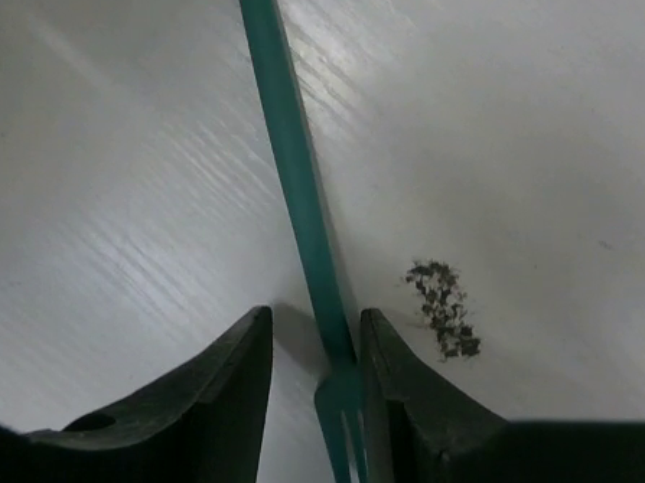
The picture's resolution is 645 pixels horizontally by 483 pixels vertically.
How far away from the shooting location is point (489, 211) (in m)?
0.140

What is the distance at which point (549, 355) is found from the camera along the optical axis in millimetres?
146

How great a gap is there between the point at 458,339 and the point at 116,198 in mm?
98

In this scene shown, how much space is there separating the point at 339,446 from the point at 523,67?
11.1 cm

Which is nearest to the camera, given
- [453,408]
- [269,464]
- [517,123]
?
[453,408]

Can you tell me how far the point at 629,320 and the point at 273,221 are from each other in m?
0.094

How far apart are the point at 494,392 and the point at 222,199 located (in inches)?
3.47

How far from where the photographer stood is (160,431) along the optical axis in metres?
0.069

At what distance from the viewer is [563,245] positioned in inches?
5.47

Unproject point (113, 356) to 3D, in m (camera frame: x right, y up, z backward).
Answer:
(-0.060, -0.033, -0.162)

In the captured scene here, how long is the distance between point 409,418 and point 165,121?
0.103 meters

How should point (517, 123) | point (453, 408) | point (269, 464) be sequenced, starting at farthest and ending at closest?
point (269, 464) → point (517, 123) → point (453, 408)

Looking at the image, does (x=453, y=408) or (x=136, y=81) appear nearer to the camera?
(x=453, y=408)

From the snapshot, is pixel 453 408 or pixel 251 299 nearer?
pixel 453 408

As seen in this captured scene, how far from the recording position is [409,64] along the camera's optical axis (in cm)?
13.4

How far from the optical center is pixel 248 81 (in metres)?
0.140

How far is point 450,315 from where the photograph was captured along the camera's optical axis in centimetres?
14.7

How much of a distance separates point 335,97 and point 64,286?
92 mm

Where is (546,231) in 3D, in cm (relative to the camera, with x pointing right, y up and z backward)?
(5.5, 0.3, -13.9)

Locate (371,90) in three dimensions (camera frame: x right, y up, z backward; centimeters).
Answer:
(1.2, 3.7, -13.7)

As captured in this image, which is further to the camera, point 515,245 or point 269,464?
point 269,464

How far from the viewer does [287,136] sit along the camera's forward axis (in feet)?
0.459

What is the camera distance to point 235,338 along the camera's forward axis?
0.382 feet
